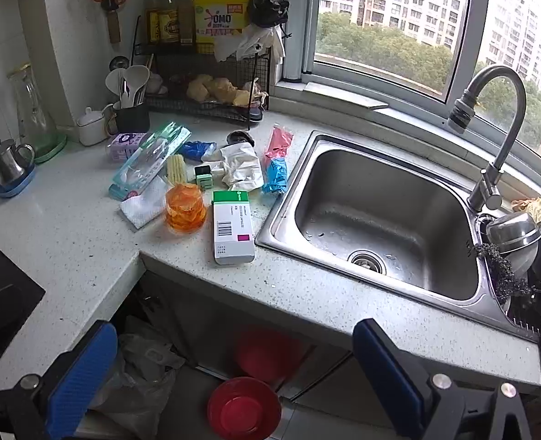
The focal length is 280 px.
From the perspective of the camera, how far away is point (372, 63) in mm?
684

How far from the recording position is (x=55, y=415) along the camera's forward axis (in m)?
0.04

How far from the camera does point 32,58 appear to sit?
413 millimetres

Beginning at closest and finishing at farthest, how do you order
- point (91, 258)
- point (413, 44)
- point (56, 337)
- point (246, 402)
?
point (56, 337) → point (91, 258) → point (413, 44) → point (246, 402)

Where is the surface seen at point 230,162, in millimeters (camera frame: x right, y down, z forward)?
(-70, -103, 484)

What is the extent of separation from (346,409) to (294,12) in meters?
1.16

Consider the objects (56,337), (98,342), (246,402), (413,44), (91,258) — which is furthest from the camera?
(246,402)

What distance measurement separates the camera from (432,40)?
56.5 centimetres

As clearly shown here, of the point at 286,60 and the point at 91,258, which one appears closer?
the point at 91,258

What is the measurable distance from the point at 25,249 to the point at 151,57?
54.6 centimetres

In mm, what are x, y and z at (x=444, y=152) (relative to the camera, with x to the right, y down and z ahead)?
(490, -193, 644)

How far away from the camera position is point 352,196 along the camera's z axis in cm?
70.8

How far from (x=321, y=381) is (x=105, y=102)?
93.4 cm

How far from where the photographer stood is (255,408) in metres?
0.83

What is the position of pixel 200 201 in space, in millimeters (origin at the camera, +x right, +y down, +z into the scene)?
(-101, -28, 390)

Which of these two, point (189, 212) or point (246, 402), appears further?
point (246, 402)

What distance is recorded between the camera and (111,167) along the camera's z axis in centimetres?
52.1

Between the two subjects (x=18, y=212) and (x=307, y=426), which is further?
(x=307, y=426)

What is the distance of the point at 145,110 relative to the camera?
23.28 inches

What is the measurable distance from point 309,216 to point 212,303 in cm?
38.2

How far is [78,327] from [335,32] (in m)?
0.90

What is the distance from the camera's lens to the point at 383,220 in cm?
72.0

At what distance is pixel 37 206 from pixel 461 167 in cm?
106.3
